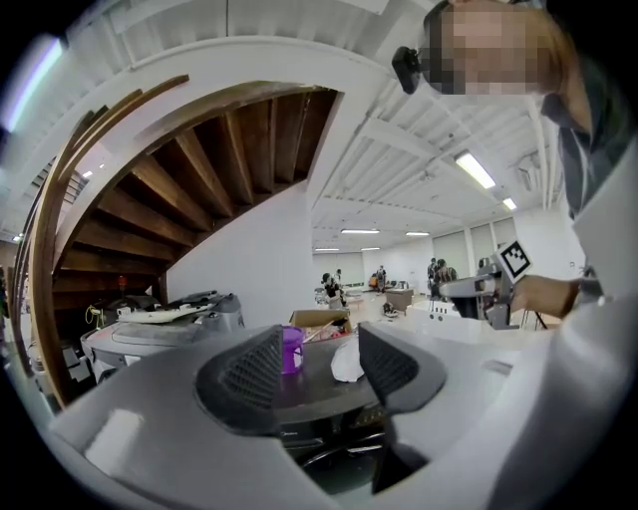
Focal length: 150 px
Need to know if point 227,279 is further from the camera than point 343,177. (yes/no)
no

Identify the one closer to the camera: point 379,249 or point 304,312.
point 304,312

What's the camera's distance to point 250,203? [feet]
5.1 ft

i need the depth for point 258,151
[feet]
3.3 ft

